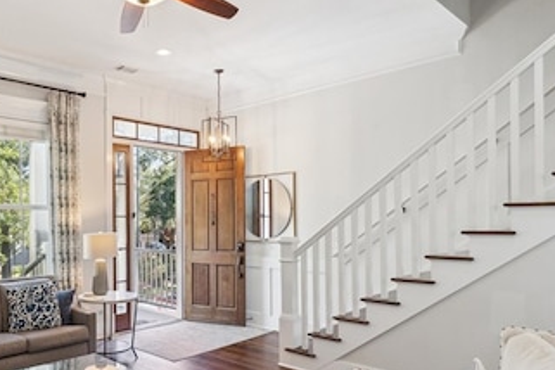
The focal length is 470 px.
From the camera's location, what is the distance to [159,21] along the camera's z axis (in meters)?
4.02

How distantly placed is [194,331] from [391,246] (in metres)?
2.49

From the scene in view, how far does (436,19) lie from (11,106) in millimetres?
4098

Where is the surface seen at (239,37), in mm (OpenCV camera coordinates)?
(-402, -1384, 4554)

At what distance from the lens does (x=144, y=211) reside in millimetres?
7680

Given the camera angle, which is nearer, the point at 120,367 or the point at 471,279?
the point at 120,367

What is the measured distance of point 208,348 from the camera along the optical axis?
492cm

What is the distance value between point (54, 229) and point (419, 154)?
3499 mm

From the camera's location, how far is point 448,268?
3772 millimetres

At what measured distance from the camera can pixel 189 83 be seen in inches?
233

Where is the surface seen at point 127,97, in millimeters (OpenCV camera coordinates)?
(-1860, -1074, 5562)

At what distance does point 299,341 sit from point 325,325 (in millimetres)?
303

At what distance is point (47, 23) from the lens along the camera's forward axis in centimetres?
378

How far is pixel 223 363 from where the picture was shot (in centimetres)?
444

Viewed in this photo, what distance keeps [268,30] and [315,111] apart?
167cm

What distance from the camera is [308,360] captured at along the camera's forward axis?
4333 mm

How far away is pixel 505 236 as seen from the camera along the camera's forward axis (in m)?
3.58

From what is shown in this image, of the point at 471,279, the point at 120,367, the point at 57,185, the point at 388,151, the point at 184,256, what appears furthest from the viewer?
the point at 184,256

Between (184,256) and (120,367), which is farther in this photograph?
(184,256)

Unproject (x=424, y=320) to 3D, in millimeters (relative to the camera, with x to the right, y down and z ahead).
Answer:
(1060, 1046, 3859)

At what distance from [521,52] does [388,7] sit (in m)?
1.33

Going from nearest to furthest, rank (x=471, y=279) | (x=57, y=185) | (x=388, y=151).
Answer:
(x=471, y=279)
(x=57, y=185)
(x=388, y=151)
